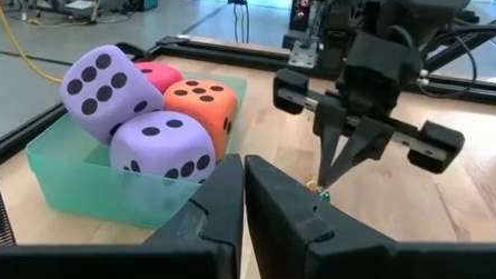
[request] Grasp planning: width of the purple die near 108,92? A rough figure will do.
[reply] 79 millimeters
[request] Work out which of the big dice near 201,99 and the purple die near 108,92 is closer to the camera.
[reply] The purple die
